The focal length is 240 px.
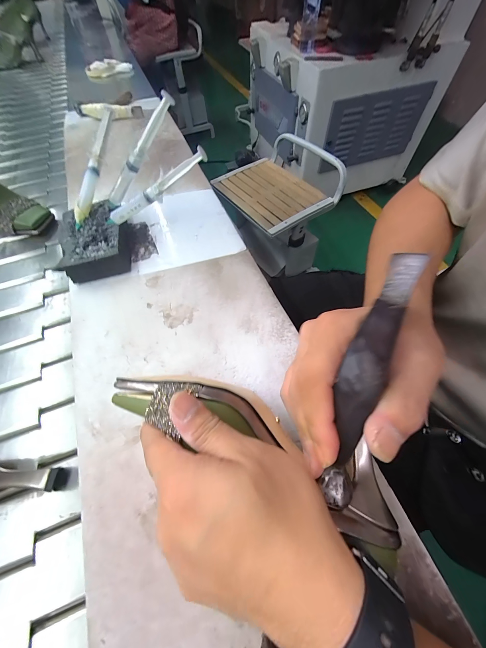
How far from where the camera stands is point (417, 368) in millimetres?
139

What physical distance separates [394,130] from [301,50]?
59.0 cm

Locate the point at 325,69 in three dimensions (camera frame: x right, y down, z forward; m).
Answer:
(0.323, -0.996, 0.959)

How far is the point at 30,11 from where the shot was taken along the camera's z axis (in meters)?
1.246

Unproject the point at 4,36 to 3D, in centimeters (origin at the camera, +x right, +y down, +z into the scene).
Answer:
(-102.9, -124.3, 105.7)

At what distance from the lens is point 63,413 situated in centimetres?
29.9

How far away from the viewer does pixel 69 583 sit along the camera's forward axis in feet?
0.727

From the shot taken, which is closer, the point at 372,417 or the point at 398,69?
the point at 372,417

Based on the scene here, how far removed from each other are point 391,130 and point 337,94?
0.415m

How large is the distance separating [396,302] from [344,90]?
4.457 feet

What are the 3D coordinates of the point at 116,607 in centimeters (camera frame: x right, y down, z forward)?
(-9.1, 20.4, 17.6)

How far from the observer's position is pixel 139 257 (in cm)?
35.4

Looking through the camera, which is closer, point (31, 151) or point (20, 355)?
point (20, 355)

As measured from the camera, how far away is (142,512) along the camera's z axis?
204 mm

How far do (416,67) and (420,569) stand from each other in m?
1.670

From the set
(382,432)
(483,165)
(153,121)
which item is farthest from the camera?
(153,121)

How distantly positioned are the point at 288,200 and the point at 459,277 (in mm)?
713

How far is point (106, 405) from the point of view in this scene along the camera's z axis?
0.250 metres

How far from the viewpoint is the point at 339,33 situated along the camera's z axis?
3.344 feet

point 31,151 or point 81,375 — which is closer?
point 81,375

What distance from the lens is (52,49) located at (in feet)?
4.077

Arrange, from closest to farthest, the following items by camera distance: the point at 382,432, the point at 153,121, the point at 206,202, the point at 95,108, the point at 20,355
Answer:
1. the point at 382,432
2. the point at 153,121
3. the point at 20,355
4. the point at 206,202
5. the point at 95,108

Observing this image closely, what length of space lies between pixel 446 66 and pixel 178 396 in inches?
71.32
